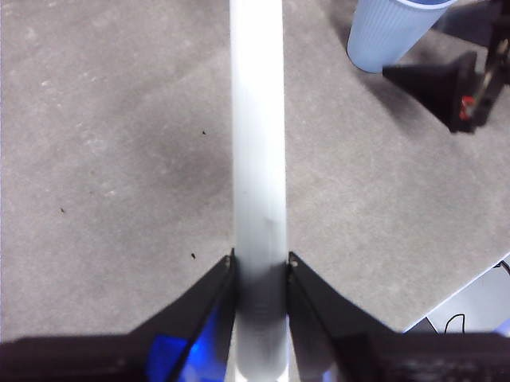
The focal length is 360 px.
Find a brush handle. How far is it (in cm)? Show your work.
Location: (257, 143)
Endpoints: (232, 191), (286, 190)
Span in the image = sqrt((286 - 232)**2 + (191 - 190)**2) = 54 px
True span ~ 1.8 cm
Depth = focal length * true span / span in the image = 360 * 1.8 / 54 = 12.0 cm
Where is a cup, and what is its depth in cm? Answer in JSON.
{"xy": [390, 36], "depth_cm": 33.4}
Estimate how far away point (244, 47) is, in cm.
11.8
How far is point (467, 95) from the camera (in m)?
0.30
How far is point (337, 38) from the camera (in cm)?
40.7
